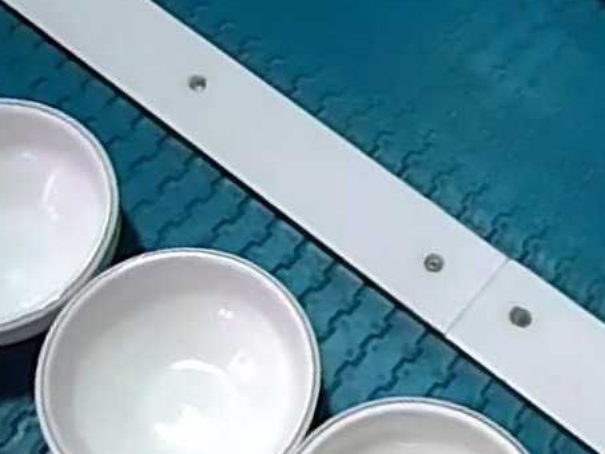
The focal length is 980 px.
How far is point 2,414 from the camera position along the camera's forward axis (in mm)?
451

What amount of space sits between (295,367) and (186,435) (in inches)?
2.31

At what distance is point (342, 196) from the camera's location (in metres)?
0.51

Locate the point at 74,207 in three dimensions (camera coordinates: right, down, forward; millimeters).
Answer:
(-110, -9, 478)

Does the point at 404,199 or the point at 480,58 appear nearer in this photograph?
the point at 404,199

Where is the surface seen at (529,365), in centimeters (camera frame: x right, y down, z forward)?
(10.9, 6.6, 46.4)

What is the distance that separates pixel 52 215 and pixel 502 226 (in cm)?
22.6

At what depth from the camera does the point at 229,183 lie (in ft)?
1.69

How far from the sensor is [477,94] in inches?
21.49

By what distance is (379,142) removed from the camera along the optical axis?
0.53 metres

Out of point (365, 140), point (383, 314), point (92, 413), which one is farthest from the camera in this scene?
point (365, 140)

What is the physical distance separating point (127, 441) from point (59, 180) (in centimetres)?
12.7

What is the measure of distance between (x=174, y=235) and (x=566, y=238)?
0.20m

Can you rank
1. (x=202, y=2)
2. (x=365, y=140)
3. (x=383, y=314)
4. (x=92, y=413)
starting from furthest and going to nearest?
(x=202, y=2) > (x=365, y=140) > (x=383, y=314) > (x=92, y=413)

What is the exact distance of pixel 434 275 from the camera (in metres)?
0.49

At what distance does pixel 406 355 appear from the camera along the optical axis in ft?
1.54

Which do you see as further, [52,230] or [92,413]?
[52,230]

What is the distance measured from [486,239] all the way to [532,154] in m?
0.06

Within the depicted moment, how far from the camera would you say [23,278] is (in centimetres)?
48.3

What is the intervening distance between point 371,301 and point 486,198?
8.7 cm

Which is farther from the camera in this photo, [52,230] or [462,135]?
[462,135]

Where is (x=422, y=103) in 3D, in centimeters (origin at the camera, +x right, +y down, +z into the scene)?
(6.7, -6.9, 54.4)

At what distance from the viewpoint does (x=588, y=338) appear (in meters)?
0.47
